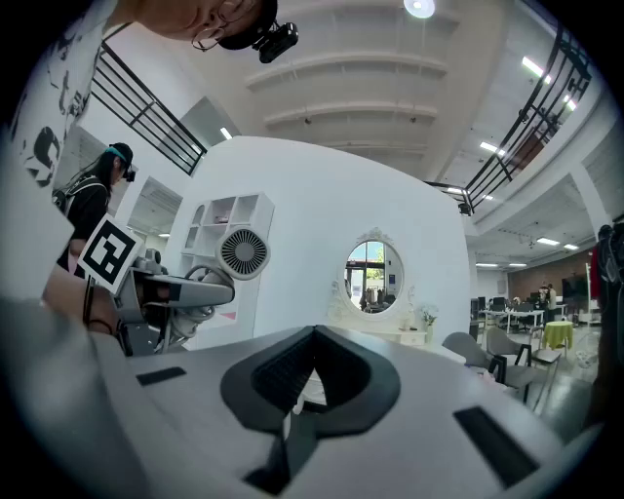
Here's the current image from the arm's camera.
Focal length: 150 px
[request] Who's closer to the camera, the spot at pixel (376,184) or the spot at pixel (438,263)?
[reply] the spot at pixel (438,263)
[request] If you stretched a string from the spot at pixel (398,253) straight to the spot at pixel (438,263), how long would it be (metres)?
[reply] ~0.38 meters
[request] How far is the spot at pixel (376,184) away from the spot at pixel (381,314) (metres)?
[reply] ~1.16 meters
[request] With the spot at pixel (398,253) as zero, what's the depth of the spot at pixel (387,130) (metres)?
[reply] ~2.39 meters
[request] Depth estimate for the spot at pixel (365,133), please. Measure in metres.
[reply] ~3.72 meters
[request] How far do you reckon the spot at pixel (387,130) is from the spot at pixel (365,133) (metres)?
[reply] ~0.70 meters
